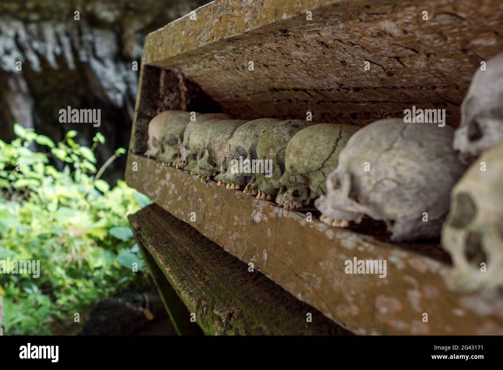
whether the weathered skull at x=394, y=178 is farther from the viewer than the surface at x=247, y=9
no
How far is the surface at x=373, y=254 from me, looking through this camera (centimetres)?
62.1 centimetres
Depth reading at the surface at x=379, y=173 (centimetres)?
62.5 centimetres
Depth to the surface at x=473, y=36, please. (Unit: centimetres)
64.6 centimetres
Measure how far the surface at x=473, y=36 and the weathered skull at x=394, y=178 are from each other. (Unit: centimetres)
20.6 centimetres
